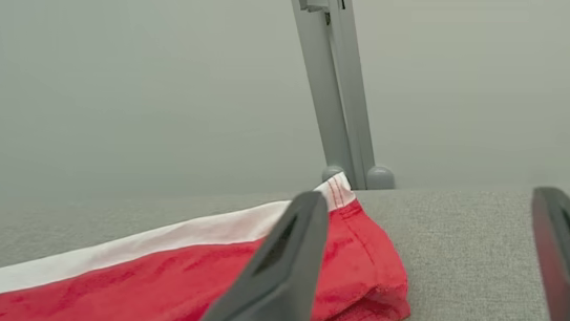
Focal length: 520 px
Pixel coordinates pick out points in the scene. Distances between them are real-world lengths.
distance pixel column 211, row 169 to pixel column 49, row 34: 11.4 in
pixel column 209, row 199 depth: 19.5 in
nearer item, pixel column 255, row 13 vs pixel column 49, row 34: pixel column 255, row 13
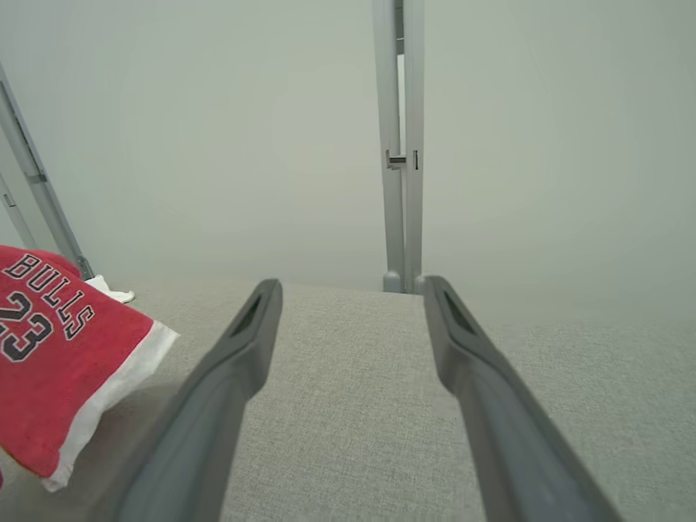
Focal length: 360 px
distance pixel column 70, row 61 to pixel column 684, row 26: 45.9 in
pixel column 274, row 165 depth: 30.0 in
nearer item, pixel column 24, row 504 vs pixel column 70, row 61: pixel column 24, row 504
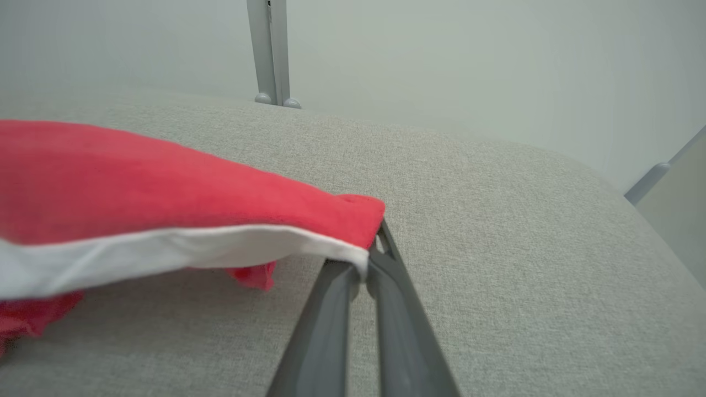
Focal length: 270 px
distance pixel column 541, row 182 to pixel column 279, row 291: 10.9 in
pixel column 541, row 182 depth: 11.1 in
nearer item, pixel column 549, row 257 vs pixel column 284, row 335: pixel column 284, row 335
